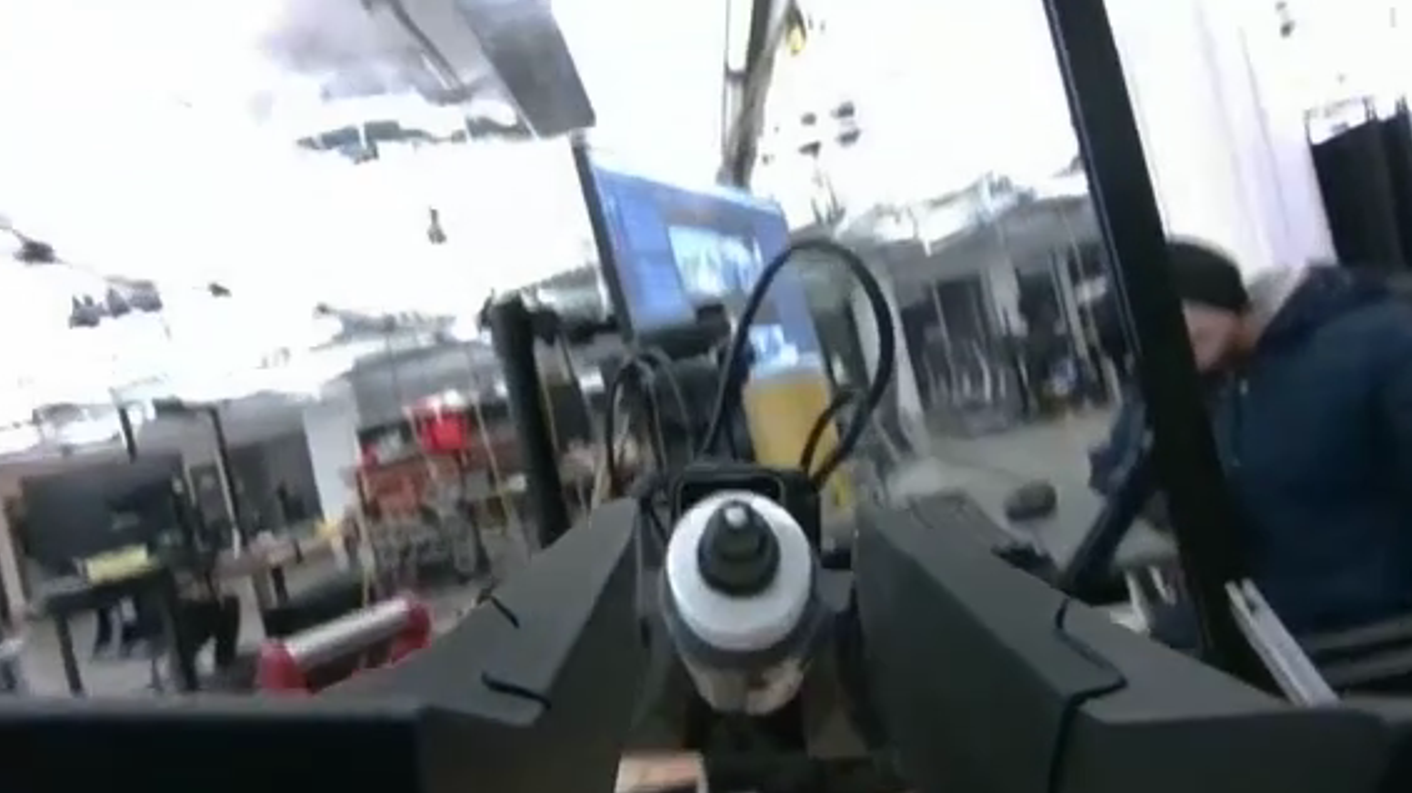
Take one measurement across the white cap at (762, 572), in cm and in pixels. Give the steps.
True size ≈ 2.9 cm
Edge pixels: (667, 572), (814, 572)
Size in the image = 814 − 667 = 147 px
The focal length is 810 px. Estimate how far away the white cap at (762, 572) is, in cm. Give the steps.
Distance = focal length × true size ÷ size in the image = 810 × 2.9 ÷ 147 = 16.0 cm
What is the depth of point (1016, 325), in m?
4.282
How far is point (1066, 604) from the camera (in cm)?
7.4
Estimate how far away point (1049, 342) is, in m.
4.241
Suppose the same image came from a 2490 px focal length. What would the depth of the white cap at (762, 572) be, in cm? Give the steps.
Distance = focal length × true size ÷ size in the image = 2490 × 2.9 ÷ 147 = 49.1 cm
